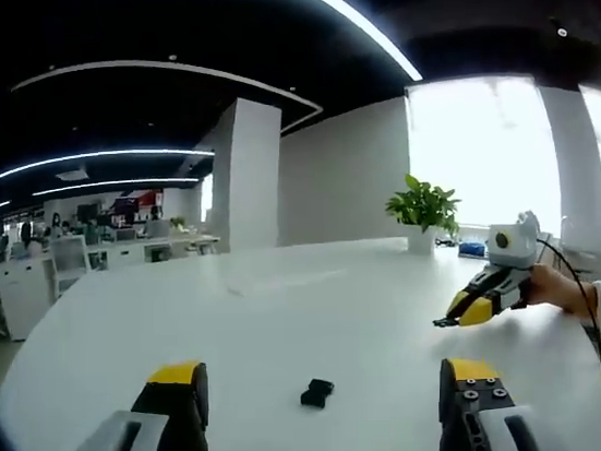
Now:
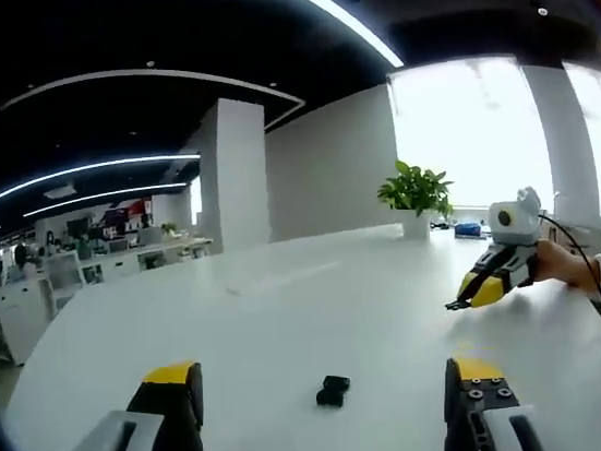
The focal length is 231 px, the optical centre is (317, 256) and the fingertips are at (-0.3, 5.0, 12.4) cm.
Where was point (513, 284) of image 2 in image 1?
[503, 306]
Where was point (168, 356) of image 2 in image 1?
[171, 352]
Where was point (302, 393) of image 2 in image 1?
[290, 394]
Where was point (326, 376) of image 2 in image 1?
[312, 379]
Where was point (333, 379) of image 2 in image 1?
[318, 382]
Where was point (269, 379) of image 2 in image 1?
[261, 377]
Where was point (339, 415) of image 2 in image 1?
[322, 416]
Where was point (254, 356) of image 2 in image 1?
[250, 355]
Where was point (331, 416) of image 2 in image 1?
[314, 416]
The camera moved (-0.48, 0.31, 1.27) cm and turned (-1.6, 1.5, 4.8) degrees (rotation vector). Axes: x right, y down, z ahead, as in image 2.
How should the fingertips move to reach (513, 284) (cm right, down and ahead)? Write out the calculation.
In image 1: (503, 306)
Lens distortion: too large to triangulate
Depth by eye ≈ 20.4 cm
Right of the camera ≈ 23.9 cm
Down from the camera ≈ 3.4 cm
Offset = (right, down, depth) - fingertips = (23.9, 3.4, 20.4) - (-0.3, 5.0, 12.4) = (24.2, -1.6, 8.0) cm
Between the fingers? no
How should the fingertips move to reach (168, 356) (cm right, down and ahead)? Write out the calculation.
In image 1: (171, 352)
Lens distortion: too large to triangulate
Depth by eye ≈ 19.6 cm
Right of the camera ≈ -16.2 cm
Down from the camera ≈ 10.9 cm
Offset = (right, down, depth) - fingertips = (-16.2, 10.9, 19.6) - (-0.3, 5.0, 12.4) = (-15.9, 5.9, 7.2) cm
Between the fingers? no
